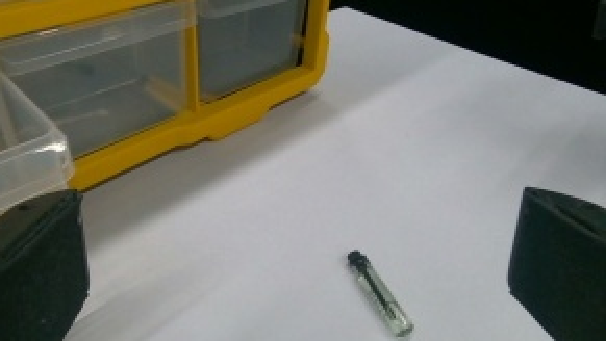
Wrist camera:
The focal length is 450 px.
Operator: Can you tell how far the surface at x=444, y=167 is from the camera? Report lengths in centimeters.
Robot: 34.4 cm
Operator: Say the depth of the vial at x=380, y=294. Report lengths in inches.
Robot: 9.3 in
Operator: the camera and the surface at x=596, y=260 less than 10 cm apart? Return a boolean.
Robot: true
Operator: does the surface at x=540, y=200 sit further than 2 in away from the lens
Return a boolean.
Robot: true
